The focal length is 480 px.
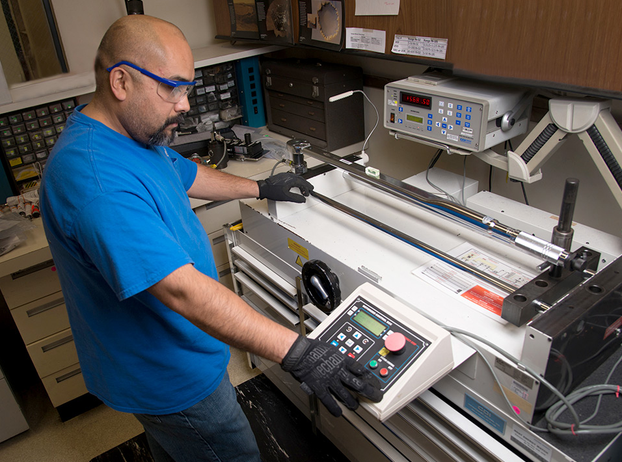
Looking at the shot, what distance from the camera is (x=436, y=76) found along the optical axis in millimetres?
1704

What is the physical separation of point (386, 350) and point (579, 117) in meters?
0.86

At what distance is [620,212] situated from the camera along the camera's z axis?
1694 mm

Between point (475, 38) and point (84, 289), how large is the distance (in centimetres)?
127

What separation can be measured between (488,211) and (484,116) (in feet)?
0.96

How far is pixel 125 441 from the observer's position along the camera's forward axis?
2.04 meters

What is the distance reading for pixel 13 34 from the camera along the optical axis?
2.34m

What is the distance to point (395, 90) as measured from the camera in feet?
5.68

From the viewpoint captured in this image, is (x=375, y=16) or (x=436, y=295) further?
(x=375, y=16)

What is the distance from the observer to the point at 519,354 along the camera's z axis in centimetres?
98

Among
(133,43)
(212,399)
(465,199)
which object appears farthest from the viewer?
(465,199)

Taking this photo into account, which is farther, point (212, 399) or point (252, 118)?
point (252, 118)

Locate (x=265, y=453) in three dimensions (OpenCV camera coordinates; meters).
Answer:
(-0.18, 0.87, 1.89)

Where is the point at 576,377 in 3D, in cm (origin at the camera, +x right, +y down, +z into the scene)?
(56, 31, 101)

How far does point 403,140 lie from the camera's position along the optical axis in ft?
7.80

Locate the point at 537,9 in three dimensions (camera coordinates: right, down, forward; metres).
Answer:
(0.59, -0.58, 1.26)

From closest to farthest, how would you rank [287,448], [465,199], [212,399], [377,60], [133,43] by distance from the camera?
[133,43] < [212,399] < [465,199] < [287,448] < [377,60]

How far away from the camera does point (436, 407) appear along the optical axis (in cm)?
109

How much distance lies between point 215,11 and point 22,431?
2275 millimetres

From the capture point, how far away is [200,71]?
98.6 inches

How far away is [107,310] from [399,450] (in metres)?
0.88

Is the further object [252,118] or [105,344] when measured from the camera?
[252,118]

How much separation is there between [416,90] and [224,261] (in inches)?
51.4
